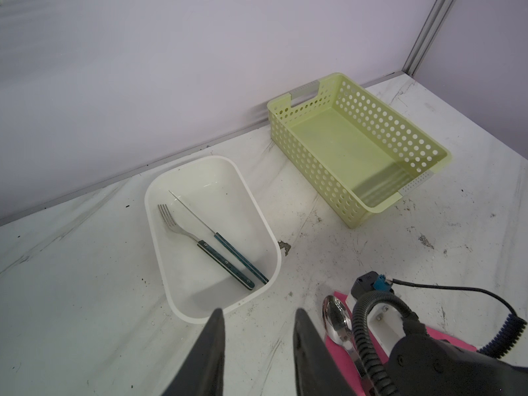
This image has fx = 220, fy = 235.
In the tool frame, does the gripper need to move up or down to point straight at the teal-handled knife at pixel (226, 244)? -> down
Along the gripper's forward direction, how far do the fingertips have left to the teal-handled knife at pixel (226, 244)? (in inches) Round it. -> 9 in
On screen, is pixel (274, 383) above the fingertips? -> no
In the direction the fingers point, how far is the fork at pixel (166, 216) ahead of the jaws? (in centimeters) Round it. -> 29 cm
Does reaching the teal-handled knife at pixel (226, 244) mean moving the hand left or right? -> left
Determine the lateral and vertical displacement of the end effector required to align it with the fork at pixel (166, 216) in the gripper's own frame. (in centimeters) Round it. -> left by 17 cm, then down by 13 cm
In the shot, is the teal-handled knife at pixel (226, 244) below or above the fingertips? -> above
